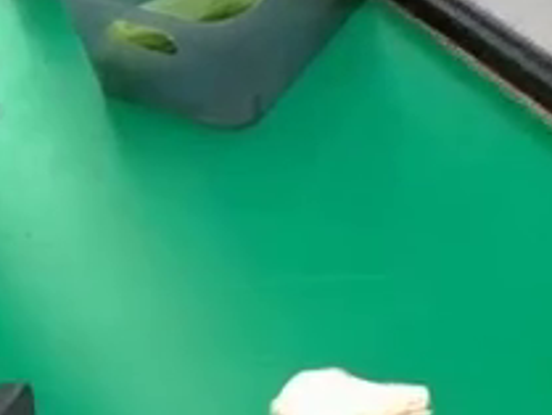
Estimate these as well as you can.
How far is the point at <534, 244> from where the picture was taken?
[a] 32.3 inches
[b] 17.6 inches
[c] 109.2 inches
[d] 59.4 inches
[b]

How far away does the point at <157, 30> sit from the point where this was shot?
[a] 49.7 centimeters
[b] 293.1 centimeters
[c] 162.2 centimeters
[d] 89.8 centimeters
[a]

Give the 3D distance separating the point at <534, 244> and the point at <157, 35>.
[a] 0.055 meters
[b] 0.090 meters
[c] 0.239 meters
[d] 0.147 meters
[c]

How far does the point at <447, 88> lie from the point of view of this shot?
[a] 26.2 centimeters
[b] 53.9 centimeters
[b]

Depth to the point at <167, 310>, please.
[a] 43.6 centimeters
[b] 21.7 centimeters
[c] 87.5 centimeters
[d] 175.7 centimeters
[a]

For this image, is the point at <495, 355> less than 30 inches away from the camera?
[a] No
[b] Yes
[b]

